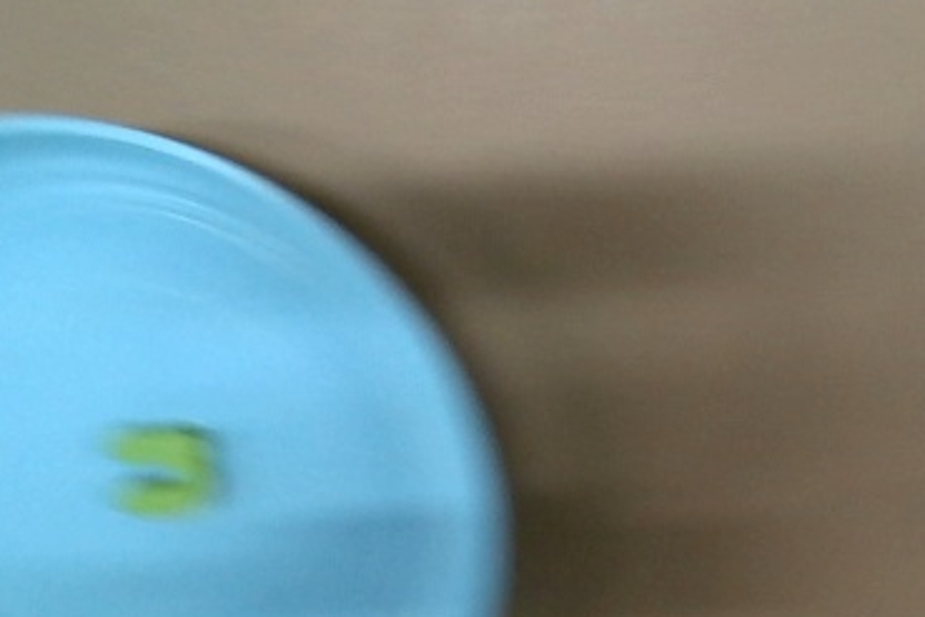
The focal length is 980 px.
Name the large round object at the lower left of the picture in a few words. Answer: A blue plate or dish
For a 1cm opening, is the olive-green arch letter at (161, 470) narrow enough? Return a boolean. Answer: false
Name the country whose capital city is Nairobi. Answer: Kenya
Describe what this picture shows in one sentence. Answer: A blurry view of a round blue plate or dish on a brownish surface, with a small yellow-green curved object resting on it.
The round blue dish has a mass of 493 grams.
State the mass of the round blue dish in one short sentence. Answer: The round blue dish has a mass of 493 grams.
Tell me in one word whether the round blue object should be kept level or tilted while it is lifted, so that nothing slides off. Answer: Level
